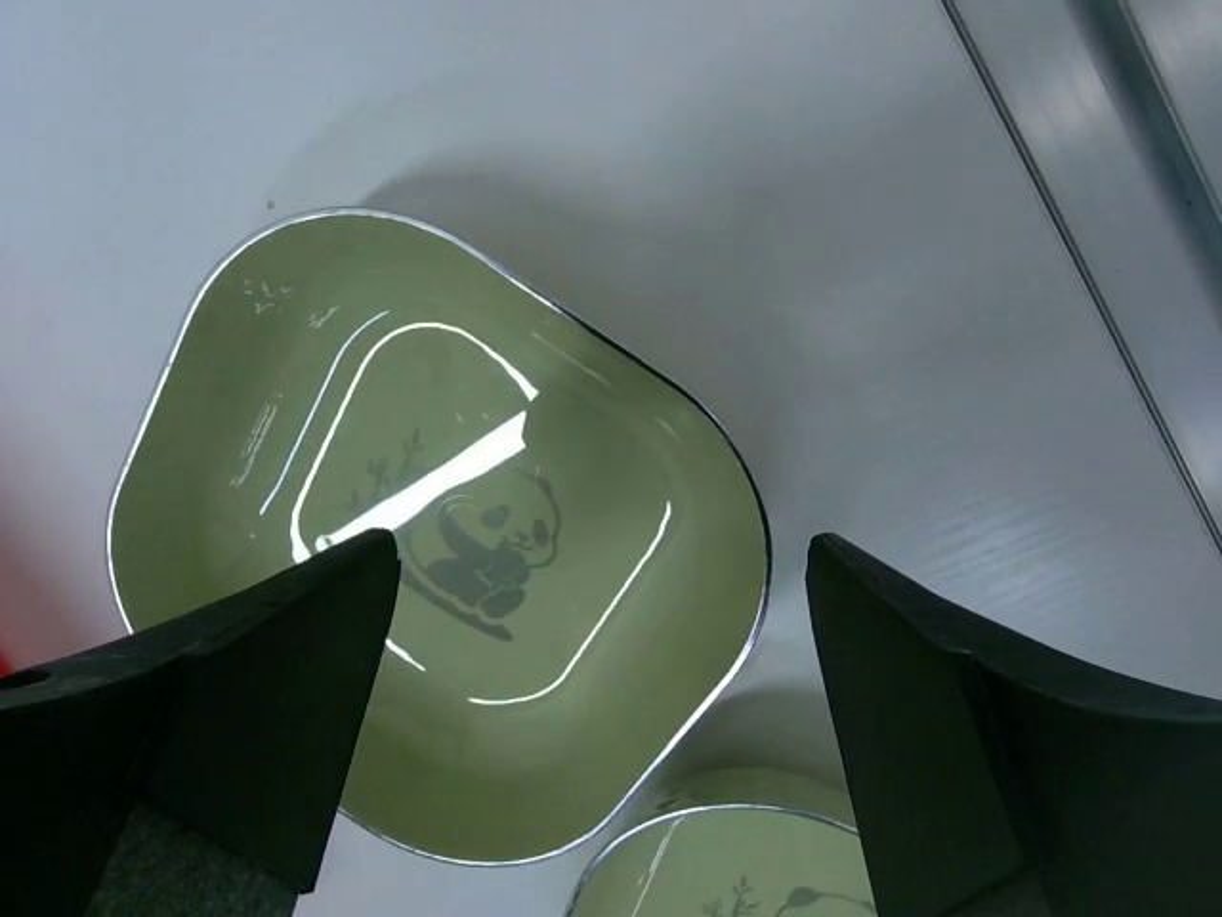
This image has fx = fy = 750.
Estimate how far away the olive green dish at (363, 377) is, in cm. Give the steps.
Actual size ≈ 15.1 cm
Opposite edges: (180, 334), (680, 734)
Apparent size = √((680 - 180)² + (734 - 334)²) = 640 px
Distance from the camera = focal length × actual size / apparent size = 750 × 15.1 / 640 = 17.7 cm
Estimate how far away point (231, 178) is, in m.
0.188
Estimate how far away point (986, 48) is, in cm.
15.8
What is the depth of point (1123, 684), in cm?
7.6
